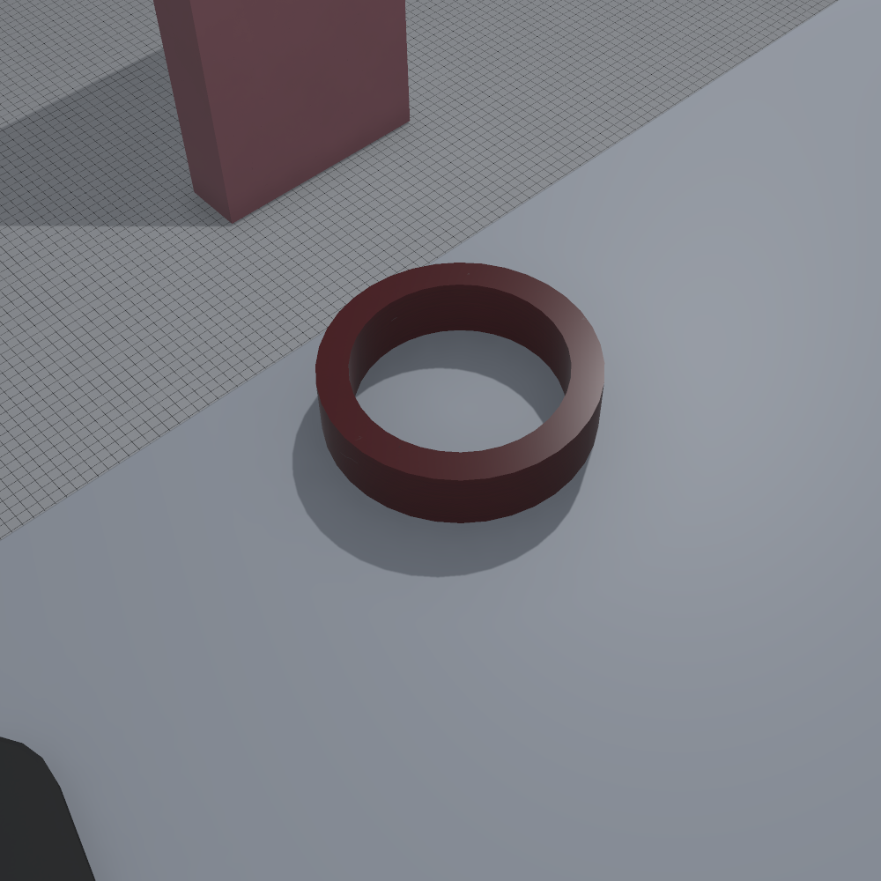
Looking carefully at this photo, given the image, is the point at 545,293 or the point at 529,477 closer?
the point at 529,477

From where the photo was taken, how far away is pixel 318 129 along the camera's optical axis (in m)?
1.431

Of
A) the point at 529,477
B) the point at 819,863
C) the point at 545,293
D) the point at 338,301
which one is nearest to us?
the point at 819,863

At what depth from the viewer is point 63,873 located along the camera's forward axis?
0.349 metres

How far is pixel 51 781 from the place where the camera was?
366 millimetres

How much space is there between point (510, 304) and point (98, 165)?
1.146 meters

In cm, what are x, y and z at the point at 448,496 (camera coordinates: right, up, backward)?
(0.3, -1.8, -41.8)

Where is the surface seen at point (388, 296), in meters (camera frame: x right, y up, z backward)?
(-0.018, 0.051, -0.461)

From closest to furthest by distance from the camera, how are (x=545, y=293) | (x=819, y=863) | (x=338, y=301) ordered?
(x=819, y=863), (x=545, y=293), (x=338, y=301)

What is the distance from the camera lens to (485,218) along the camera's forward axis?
56.37 inches

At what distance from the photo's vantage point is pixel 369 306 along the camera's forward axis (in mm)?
459

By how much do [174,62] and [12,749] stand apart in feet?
3.469

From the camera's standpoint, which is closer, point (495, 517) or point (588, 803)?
point (588, 803)

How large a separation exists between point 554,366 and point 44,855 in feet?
0.768

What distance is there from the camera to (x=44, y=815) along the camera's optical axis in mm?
359

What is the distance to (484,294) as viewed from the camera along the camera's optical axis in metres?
0.467

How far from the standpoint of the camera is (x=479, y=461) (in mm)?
415

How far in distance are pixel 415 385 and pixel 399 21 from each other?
1.049m

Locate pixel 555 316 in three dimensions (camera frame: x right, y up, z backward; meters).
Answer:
(0.040, 0.043, -0.454)

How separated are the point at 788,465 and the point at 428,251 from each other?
3.248 ft

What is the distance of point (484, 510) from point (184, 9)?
0.945 m

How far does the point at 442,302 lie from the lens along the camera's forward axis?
18.55 inches
